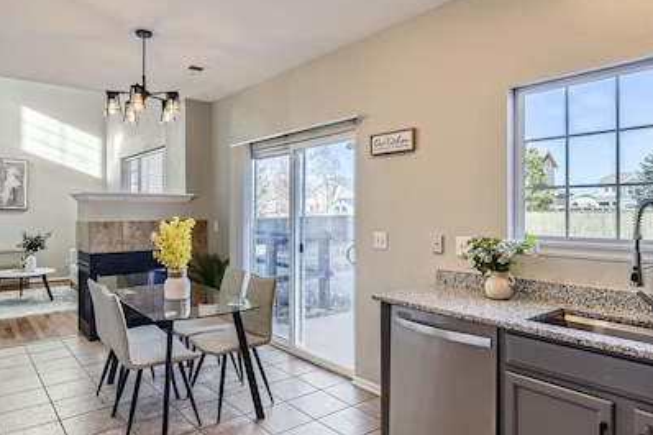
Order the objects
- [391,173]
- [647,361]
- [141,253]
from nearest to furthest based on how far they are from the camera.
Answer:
[647,361] → [391,173] → [141,253]

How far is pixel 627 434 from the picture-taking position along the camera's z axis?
1764mm

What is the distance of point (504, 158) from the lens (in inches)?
105

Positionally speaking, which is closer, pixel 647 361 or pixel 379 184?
pixel 647 361

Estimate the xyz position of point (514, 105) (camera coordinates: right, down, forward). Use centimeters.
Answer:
(104, -63, 271)

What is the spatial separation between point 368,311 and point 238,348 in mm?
1019

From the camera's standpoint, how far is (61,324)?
16.9 ft

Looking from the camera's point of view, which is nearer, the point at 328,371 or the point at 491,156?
the point at 491,156

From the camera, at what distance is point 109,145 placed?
8.57 metres

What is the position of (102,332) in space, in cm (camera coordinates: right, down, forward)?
(-147, 75, 292)

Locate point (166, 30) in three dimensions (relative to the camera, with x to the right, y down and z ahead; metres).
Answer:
(-1.15, -1.33, 3.18)

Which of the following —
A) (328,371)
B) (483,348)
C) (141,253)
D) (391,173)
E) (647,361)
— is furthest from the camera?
(141,253)

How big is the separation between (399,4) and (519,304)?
189 cm

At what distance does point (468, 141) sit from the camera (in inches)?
111

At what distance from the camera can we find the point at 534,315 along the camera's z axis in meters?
2.18

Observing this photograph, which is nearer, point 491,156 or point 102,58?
point 491,156

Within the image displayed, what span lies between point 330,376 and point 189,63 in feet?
9.48

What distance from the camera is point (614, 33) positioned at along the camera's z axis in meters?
2.28

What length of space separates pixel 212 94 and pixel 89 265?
2.25 metres

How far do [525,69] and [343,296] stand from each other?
215cm

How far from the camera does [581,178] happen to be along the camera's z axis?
253 centimetres

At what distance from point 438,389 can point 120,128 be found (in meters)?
7.35

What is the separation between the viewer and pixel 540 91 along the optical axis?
2.65 metres
